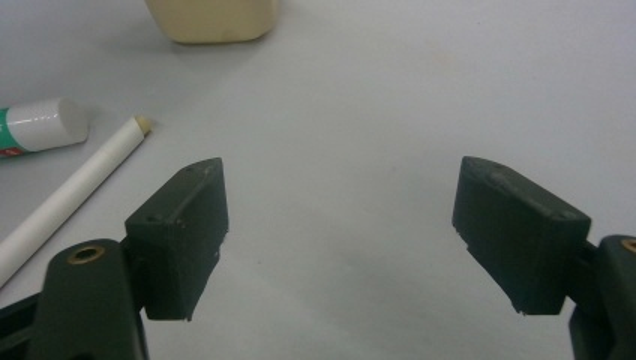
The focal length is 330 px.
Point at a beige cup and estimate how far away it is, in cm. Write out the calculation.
Position in the image: (195, 21)
Endpoints: (156, 21), (275, 21)
Size in pixels = 275 - 156 = 119 px
Physical size ≈ 7.8 cm
Depth = focal length * physical size / size in pixels = 330 * 7.8 / 119 = 21.6 cm
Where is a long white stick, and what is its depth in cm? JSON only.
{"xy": [33, 231], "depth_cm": 15.0}
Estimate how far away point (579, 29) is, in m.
0.227
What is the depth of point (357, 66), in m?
0.216
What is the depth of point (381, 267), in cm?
14.6
